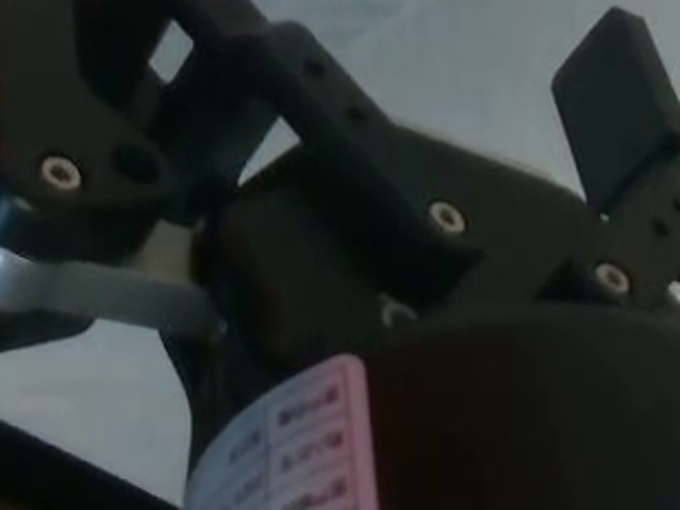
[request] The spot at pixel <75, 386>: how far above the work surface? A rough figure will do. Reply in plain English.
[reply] It's 0 mm up.
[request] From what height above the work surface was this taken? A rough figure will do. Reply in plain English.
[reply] It's 246 mm up.
